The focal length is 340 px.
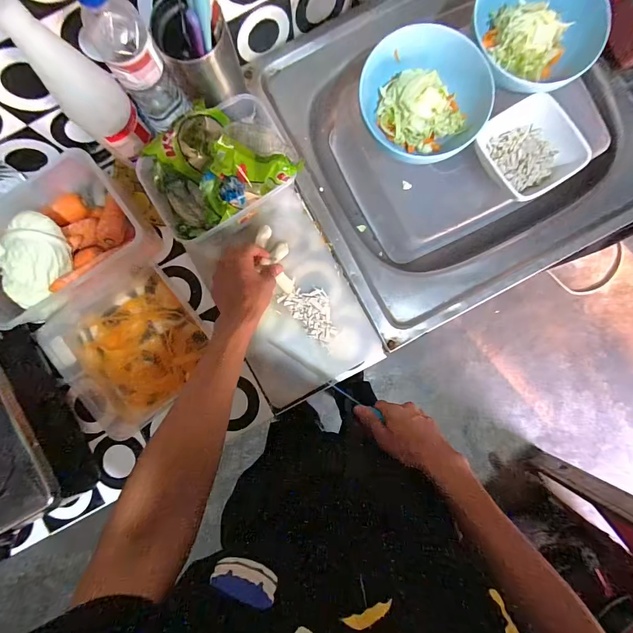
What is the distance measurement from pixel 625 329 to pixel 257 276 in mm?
1503

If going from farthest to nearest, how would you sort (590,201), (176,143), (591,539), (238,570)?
1. (591,539)
2. (590,201)
3. (176,143)
4. (238,570)

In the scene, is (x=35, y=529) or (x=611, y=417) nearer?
(x=35, y=529)

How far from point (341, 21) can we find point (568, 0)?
305 millimetres

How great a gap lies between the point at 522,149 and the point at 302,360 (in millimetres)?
429

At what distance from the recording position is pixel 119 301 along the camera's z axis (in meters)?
0.531

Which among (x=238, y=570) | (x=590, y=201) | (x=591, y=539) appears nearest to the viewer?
(x=238, y=570)

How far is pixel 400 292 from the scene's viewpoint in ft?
1.772

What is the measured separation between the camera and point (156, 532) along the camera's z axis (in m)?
0.273

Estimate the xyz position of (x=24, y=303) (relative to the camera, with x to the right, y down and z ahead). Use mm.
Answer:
(-388, -17, 455)

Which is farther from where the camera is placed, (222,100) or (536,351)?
(536,351)

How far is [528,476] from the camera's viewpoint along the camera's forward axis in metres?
1.313

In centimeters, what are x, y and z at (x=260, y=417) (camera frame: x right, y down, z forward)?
(-8.9, 16.1, 54.7)

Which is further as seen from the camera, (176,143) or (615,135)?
(615,135)

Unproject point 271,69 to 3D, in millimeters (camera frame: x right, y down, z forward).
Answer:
(-71, -385, 535)

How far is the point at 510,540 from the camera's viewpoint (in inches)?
14.51

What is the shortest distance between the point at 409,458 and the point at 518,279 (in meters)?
0.309

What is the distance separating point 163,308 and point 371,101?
428 mm

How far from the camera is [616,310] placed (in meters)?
1.280

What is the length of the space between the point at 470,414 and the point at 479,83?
1.190 m

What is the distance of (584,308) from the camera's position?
1287 mm

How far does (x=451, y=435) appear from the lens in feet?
4.415

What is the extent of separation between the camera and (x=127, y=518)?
0.266 meters
